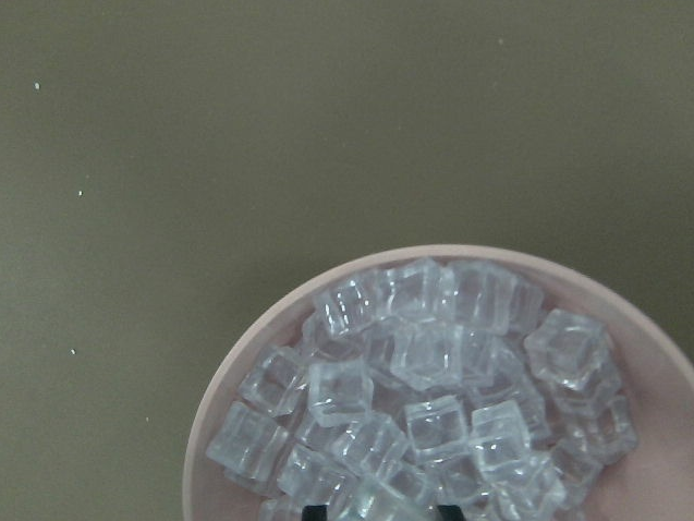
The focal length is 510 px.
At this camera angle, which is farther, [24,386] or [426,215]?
[24,386]

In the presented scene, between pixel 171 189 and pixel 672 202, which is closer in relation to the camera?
pixel 672 202

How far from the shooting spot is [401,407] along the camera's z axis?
0.221 meters

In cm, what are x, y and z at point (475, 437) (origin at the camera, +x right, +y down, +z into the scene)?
(5.5, 7.6, 21.7)

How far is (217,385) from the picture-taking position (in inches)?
8.59

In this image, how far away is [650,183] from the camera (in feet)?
0.812

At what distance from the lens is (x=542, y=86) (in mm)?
250

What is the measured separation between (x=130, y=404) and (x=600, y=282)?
271mm

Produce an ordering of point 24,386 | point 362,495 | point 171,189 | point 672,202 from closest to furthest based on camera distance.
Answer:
1. point 362,495
2. point 672,202
3. point 171,189
4. point 24,386

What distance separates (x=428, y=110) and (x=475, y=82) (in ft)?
0.087

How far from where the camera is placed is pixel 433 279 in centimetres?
21.9

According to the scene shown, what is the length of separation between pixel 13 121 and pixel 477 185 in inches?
10.43

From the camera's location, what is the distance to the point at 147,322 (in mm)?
293

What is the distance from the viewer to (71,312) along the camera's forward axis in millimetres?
300

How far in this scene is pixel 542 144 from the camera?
0.252 meters

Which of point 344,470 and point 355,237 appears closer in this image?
point 344,470

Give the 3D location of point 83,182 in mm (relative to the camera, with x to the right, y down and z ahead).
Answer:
(-151, -45, 290)

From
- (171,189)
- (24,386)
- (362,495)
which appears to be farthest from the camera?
(24,386)

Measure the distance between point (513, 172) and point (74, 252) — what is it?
0.817 feet

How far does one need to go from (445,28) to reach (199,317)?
0.662ft

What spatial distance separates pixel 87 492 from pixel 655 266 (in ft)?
1.143

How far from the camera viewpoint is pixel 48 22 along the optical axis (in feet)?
0.927

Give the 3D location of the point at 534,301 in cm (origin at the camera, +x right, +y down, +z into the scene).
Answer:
(8.1, 1.8, 21.8)
